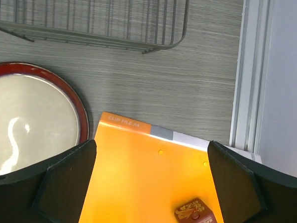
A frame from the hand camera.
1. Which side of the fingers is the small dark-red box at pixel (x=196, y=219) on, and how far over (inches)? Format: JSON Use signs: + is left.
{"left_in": -2.8}
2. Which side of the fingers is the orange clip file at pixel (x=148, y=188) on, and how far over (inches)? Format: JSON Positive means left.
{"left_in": 0.3}
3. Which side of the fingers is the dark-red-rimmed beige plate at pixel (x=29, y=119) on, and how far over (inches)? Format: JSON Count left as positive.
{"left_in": 7.7}
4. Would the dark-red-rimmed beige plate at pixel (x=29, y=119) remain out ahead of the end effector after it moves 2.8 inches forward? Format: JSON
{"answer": true}
